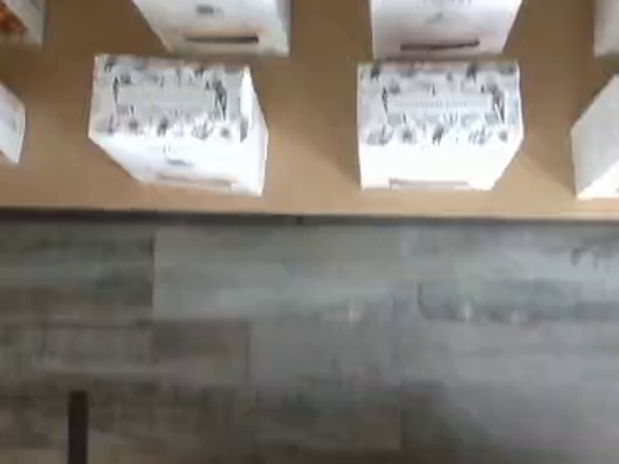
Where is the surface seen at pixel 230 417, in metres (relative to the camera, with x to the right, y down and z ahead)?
(-0.078, 0.183, 0.991)

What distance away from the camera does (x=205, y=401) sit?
0.995 m

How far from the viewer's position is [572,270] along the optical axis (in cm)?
99.1

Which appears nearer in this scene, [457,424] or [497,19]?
[497,19]

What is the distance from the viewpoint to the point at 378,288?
1.001 m

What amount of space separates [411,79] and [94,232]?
41.2 centimetres

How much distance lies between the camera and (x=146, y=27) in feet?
3.246

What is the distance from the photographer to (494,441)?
0.972m

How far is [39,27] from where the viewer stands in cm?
98.9

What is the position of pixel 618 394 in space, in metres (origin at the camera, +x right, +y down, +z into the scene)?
(0.292, 0.154, 0.971)

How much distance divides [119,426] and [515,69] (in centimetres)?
51.9

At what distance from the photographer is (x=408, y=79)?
771mm

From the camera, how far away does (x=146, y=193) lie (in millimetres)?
965

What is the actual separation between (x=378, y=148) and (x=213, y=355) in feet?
1.089

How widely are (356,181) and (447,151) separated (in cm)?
18.5

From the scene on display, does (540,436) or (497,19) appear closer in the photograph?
(497,19)

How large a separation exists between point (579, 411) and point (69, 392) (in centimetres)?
49.7

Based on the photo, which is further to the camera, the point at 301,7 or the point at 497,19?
the point at 301,7

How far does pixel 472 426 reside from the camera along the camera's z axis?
97.5 centimetres

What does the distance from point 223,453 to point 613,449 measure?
1.212ft

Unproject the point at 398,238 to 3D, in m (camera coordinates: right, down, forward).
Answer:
(0.088, 0.007, 1.007)
